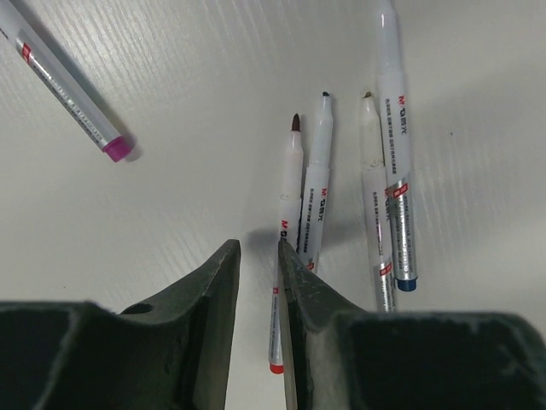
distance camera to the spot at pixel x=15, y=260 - 6.7 in
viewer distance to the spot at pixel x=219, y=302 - 4.0 in
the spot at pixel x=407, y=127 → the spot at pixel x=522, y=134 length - 1.9 in
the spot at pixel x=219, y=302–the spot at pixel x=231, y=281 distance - 1.3 in
